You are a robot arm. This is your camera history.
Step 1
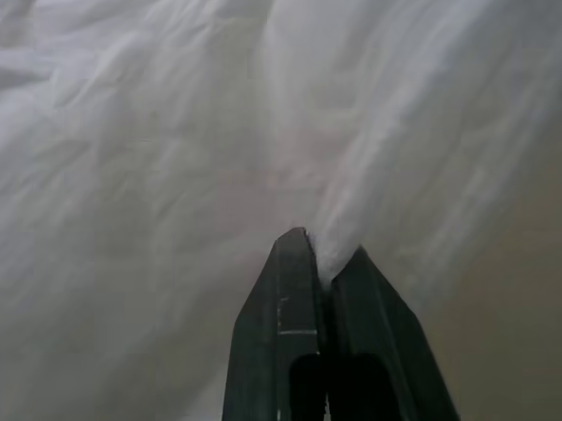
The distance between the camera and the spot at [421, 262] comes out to four inches.
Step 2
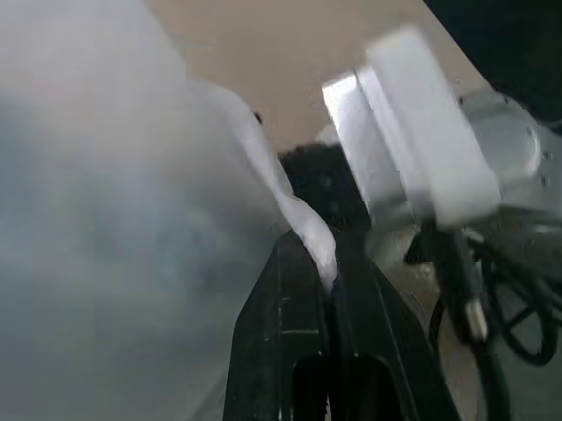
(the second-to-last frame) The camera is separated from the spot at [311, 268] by three inches.
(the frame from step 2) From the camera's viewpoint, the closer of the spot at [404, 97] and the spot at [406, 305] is the spot at [406, 305].
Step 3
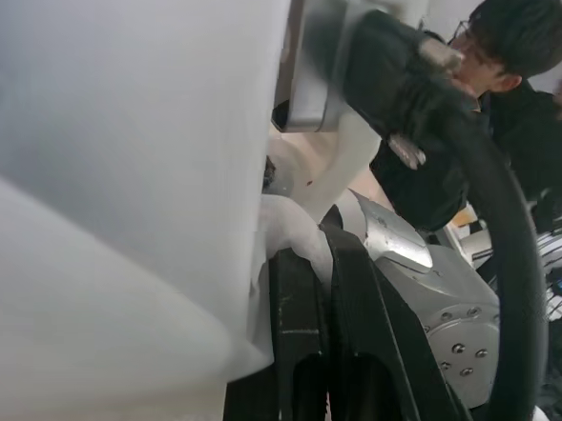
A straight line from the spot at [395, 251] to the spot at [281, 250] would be five inches long.
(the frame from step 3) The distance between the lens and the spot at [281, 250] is three inches.
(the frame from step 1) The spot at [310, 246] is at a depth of three inches.
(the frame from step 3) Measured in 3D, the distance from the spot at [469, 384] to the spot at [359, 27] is seven inches.
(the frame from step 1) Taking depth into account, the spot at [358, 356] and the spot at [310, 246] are one inch apart.
